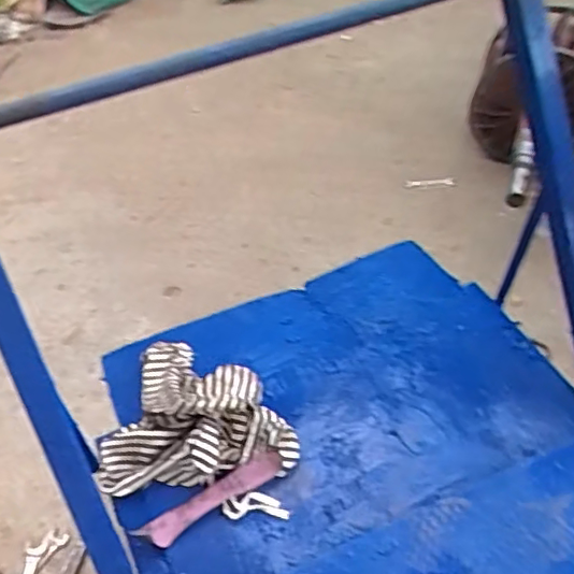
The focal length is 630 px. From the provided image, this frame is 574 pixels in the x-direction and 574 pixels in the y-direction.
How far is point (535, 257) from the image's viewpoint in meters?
1.575

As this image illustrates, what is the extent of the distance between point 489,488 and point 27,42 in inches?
89.01

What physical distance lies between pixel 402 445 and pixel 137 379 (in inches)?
18.35

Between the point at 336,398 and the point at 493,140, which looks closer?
the point at 336,398

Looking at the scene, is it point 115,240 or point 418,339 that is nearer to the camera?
point 418,339

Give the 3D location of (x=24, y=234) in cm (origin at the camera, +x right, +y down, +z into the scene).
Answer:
(-69.1, -13.7, 162.8)

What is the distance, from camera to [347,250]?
1.688 meters

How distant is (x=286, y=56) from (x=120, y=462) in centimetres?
161.7

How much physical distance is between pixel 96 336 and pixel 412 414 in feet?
2.475

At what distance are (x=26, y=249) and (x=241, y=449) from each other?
0.924 m

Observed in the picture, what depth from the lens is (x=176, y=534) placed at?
926mm

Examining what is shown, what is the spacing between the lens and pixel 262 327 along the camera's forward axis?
121.0cm

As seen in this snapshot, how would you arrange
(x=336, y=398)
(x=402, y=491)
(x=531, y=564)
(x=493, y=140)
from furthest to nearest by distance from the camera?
(x=493, y=140), (x=336, y=398), (x=402, y=491), (x=531, y=564)

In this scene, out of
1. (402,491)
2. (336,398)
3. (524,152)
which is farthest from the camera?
(524,152)

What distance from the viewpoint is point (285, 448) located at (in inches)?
39.10

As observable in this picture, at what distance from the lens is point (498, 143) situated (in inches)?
83.13

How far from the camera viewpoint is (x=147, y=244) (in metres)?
1.712

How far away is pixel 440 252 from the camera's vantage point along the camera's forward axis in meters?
1.713

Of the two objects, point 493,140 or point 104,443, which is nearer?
point 104,443

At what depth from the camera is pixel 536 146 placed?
1.567 meters

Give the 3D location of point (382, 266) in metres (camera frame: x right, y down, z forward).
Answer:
(0.194, -0.042, 1.308)

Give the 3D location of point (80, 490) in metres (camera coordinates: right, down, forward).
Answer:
(-0.273, 0.269, 0.805)

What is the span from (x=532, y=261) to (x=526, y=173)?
0.224 metres
